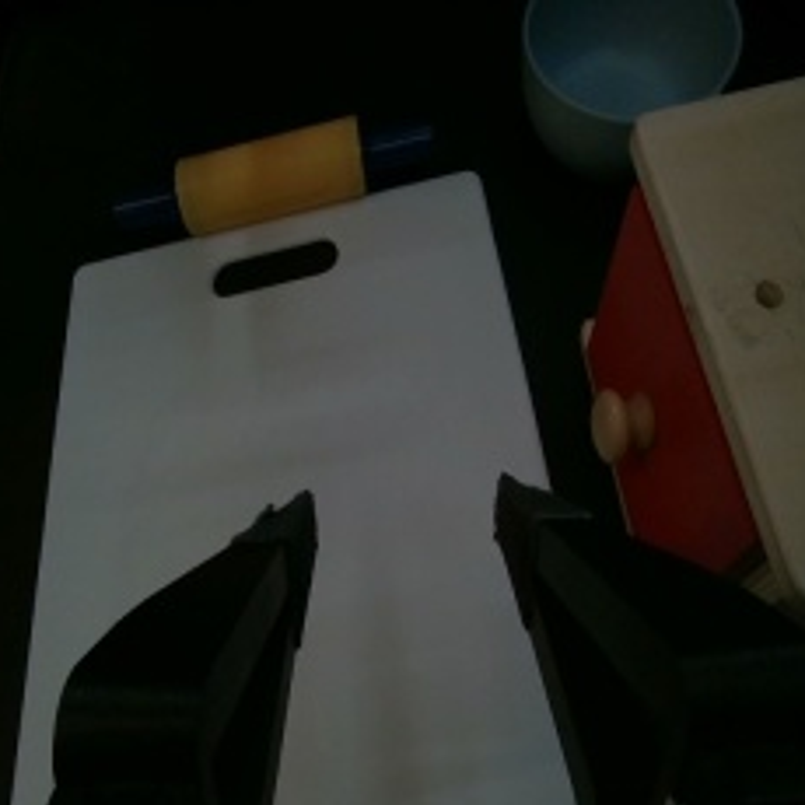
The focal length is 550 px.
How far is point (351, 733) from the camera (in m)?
0.239
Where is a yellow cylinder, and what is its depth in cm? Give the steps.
Location: (313, 166)
Edge pixels: (181, 199), (358, 155)
Size in the image = √((358 − 181)² + (199 − 155)²) = 182 px
Actual size ≈ 10.6 cm
Depth = focal length × actual size / size in the image = 550 × 10.6 / 182 = 32.0 cm
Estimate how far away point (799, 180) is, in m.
0.186
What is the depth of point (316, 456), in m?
0.288
